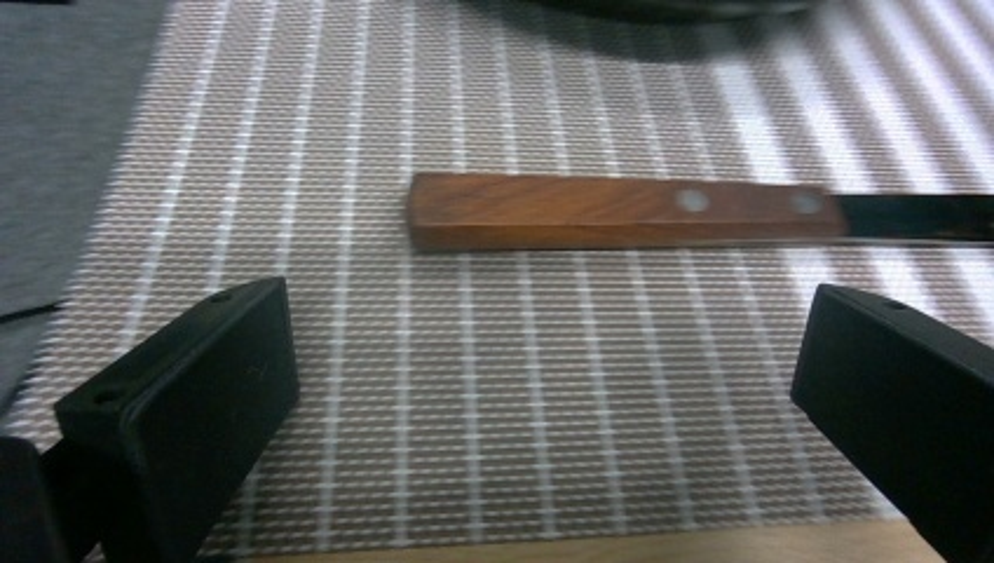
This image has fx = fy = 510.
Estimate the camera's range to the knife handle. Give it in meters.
0.109
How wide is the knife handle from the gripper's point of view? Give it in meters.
0.016
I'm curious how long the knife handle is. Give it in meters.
0.101
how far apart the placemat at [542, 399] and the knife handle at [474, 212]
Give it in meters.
0.041
